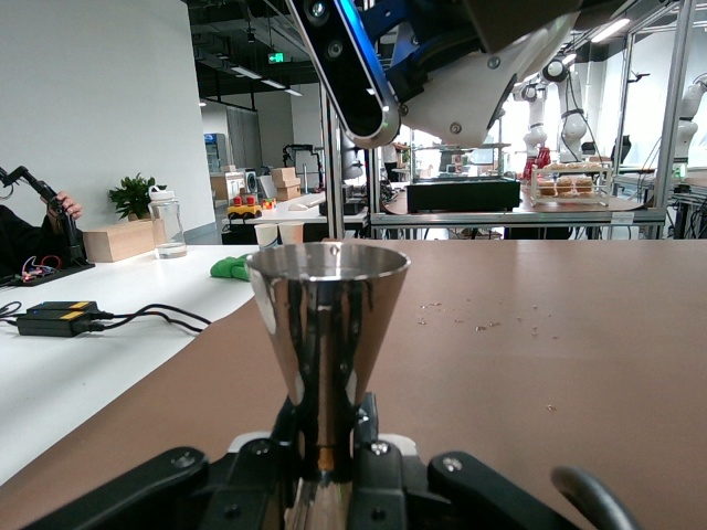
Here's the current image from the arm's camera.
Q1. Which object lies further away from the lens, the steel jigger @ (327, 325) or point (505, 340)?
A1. point (505, 340)

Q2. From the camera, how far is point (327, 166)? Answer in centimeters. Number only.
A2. 136.0

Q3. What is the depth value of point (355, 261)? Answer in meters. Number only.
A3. 0.145

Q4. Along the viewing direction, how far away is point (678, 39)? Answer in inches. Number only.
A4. 62.6

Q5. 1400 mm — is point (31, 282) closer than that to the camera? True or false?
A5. True

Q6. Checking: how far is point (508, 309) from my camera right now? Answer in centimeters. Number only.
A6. 70.5

